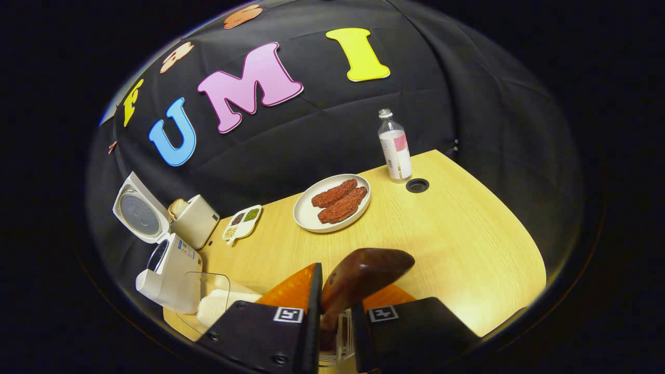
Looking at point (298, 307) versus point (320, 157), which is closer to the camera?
point (298, 307)

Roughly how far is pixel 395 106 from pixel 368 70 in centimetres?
18.7

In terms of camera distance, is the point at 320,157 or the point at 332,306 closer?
the point at 332,306

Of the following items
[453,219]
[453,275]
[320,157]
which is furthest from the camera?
[320,157]

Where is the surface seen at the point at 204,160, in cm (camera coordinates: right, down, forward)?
(-57.3, -15.3, 56.4)

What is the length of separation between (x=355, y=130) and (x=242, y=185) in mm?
531

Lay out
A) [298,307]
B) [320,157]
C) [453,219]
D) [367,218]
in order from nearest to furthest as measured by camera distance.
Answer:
[298,307] < [453,219] < [367,218] < [320,157]

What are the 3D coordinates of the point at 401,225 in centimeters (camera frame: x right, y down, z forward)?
(12.5, 7.3, 29.0)

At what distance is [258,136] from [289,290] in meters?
0.599

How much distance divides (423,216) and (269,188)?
58.8cm

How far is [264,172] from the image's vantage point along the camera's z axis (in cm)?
62.6

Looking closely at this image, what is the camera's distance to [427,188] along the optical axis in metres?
0.340

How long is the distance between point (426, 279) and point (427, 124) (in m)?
0.650

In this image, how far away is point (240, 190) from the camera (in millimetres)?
660

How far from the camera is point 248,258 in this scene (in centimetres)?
36.0

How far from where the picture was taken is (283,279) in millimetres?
275

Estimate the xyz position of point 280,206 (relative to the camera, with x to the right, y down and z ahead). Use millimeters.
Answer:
(-176, 58, 525)

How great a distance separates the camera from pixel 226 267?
0.353 meters

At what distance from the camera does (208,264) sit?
1.264 ft

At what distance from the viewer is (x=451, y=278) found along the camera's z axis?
16.2 centimetres

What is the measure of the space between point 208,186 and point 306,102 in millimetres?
615

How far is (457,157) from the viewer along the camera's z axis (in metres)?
0.646

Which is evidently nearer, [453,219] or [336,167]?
[453,219]
